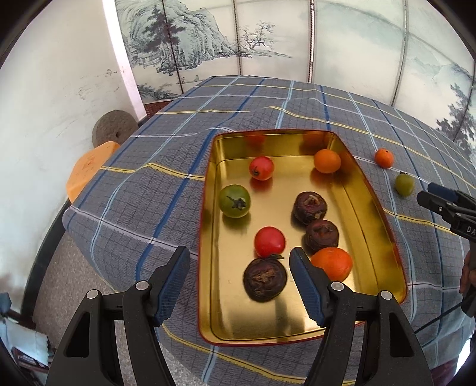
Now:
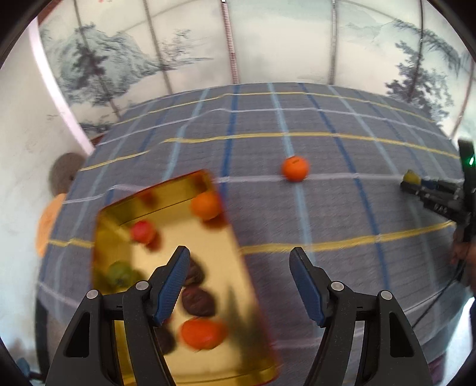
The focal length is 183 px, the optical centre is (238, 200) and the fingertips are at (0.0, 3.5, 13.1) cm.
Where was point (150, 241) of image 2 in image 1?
[268, 178]
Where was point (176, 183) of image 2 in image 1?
[301, 135]
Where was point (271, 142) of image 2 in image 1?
[361, 136]
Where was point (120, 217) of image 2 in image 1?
[226, 152]
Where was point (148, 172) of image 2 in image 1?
[254, 126]
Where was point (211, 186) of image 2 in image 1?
[333, 147]
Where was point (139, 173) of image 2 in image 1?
[246, 124]
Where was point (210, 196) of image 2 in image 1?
[334, 154]
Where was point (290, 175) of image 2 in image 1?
[382, 160]
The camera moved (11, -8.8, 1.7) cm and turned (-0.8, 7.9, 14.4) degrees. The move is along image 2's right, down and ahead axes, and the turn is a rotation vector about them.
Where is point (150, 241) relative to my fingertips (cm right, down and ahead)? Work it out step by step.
In image 1: (268, 178)
Lens distortion: too large to triangulate
Depth by eye ≈ 21.0 cm
Right of the camera ≈ -11.2 cm
Down from the camera ≈ 5.2 cm
From the fingertips = (right, down, depth) − fingertips = (-11.2, 5.2, 21.0) − (0.0, 3.5, 13.1) = (-11.2, 1.7, 7.9) cm
If I closed now, would that point be between the fingertips? no
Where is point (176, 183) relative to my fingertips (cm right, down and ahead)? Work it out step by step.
In image 1: (301, 135)
Lens distortion: too large to triangulate
Depth by eye ≈ 21.8 cm
Right of the camera ≈ -7.7 cm
Down from the camera ≈ -2.1 cm
From the fingertips = (right, down, depth) − fingertips = (-7.7, -2.1, 21.8) − (0.0, 3.5, 13.1) = (-7.7, -5.6, 8.7) cm
If I closed now, would that point be between the fingertips? no
